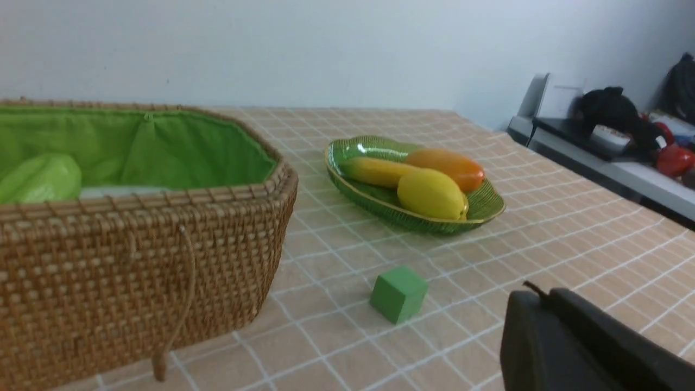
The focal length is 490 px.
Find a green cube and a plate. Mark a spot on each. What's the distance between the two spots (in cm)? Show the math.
Green cube: at (398, 294), depth ≈ 44.7 cm
Plate: at (477, 209), depth ≈ 65.9 cm
Offset in the image plane ≈ 14.6 cm
Depth offset = 65.9 - 44.7 = 21.2 cm
Distance = sqrt(offset in the image plane^2 + depth offset^2) = sqrt(14.6^2 + 21.2^2) = 25.7 cm
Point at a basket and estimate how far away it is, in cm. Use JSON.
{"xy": [136, 261], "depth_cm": 29.2}
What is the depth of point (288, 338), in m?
0.409
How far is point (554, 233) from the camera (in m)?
0.738
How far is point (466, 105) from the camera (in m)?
1.276
